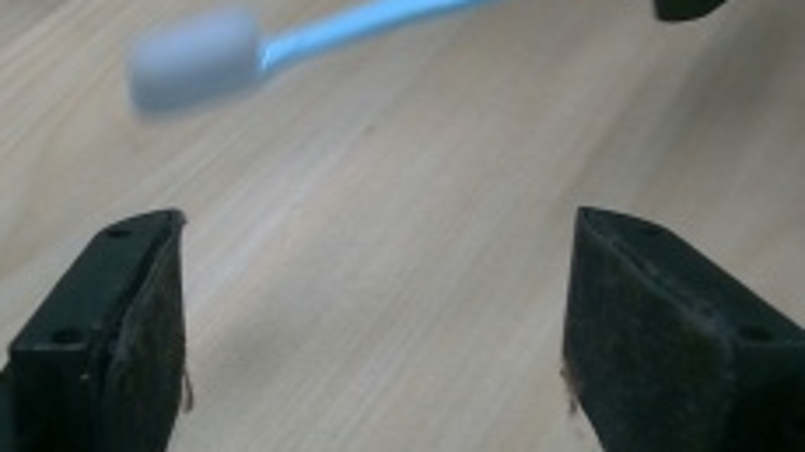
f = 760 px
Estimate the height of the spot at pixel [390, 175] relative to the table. 0.000m
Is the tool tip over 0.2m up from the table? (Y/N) N
